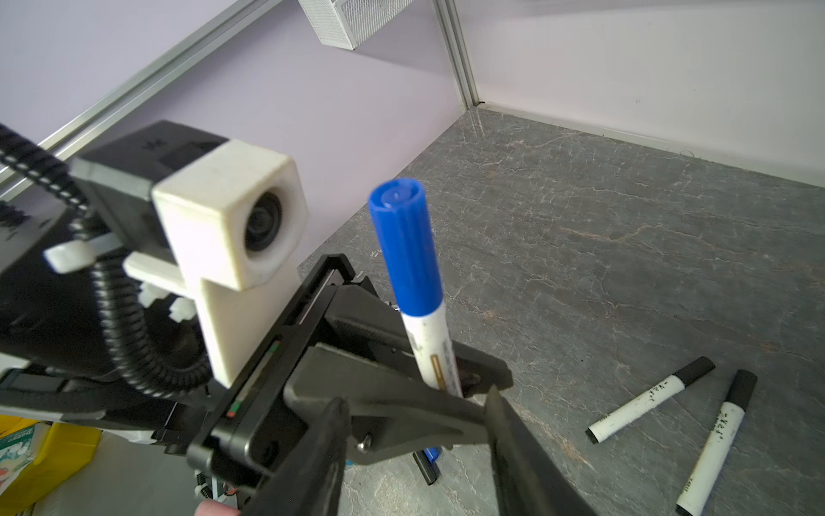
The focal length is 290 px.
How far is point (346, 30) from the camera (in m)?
0.423
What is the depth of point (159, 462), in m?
0.508
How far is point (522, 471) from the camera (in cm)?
6.6
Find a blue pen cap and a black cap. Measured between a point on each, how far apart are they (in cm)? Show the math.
Blue pen cap: at (399, 212), depth ≈ 6.3 cm
Black cap: at (743, 384), depth ≈ 26.4 cm
Offset in the image plane ≈ 32.7 cm
Depth offset = 26.4 - 6.3 = 20.1 cm
Straight-line distance = √(offset in the image plane² + depth offset²) = √(32.7² + 20.1²) = 38.4 cm
